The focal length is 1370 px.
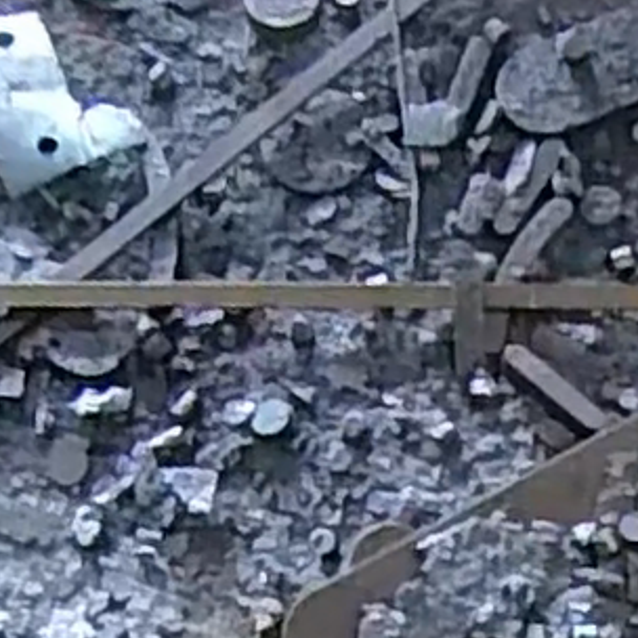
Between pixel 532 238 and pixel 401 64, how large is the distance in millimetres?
100

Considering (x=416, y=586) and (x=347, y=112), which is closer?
(x=416, y=586)

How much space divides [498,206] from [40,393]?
0.206 metres

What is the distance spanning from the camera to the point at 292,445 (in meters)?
0.555

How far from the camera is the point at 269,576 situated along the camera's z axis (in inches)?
21.17

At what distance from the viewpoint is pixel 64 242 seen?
594mm

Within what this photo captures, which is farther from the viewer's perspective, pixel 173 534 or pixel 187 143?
pixel 187 143

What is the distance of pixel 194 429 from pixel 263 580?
0.228 feet

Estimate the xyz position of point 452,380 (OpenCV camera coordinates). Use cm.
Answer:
(5.5, 2.5, 56.0)

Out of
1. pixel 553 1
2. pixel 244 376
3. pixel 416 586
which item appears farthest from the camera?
pixel 553 1

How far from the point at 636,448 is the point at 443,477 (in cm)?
7.8

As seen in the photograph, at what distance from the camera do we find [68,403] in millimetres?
566

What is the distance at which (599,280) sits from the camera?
22.54 inches

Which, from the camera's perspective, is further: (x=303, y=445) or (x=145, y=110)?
(x=145, y=110)

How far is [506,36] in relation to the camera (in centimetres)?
60.8

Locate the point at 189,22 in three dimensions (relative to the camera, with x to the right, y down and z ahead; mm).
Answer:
(-57, -133, 635)

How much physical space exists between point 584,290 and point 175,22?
0.223 meters

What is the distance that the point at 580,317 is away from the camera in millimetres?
568

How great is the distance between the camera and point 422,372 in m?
0.564

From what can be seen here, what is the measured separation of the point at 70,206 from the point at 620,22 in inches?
9.99

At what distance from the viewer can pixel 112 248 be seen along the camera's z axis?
59.3cm

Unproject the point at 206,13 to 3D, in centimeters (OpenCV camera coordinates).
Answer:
(-5.0, -13.7, 63.6)

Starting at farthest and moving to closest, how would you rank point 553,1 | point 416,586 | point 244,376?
point 553,1
point 244,376
point 416,586
